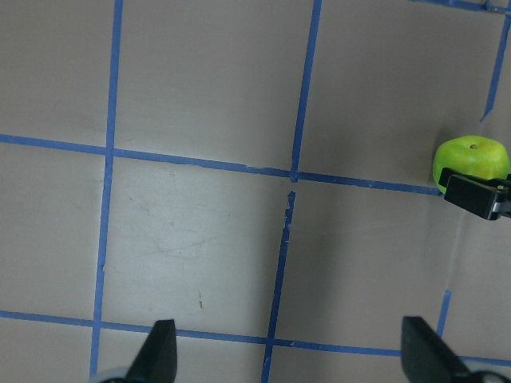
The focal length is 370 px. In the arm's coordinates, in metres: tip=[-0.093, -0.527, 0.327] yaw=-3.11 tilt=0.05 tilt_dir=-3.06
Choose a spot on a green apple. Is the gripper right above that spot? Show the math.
Green apple: at (476, 155)
Spot straight below the gripper: (257, 208)
Error right in the image ≈ 0.249 m
Error up in the image ≈ 0.065 m
Image right, in the arm's axes = (cos(yaw), sin(yaw)) = (cos(-3.11), sin(-3.11)) = (-1.000, -0.032)
Image up, in the arm's axes = (-sin(yaw), cos(yaw)) = (0.032, -1.000)
Move = error right × image right + error up × image up = 0.249 × (-1.000, -0.032) + 0.065 × (0.032, -1.000) = (-0.247, -0.073) m
Target = tip + move = (-0.093, -0.527) + (-0.247, -0.073) = (-0.340, -0.600) m
Distance to move = √((-0.247)² + (-0.073)²) = 0.258 m
Lined up (within 0.02 m)? 0.258 ≥ 0.02, so no
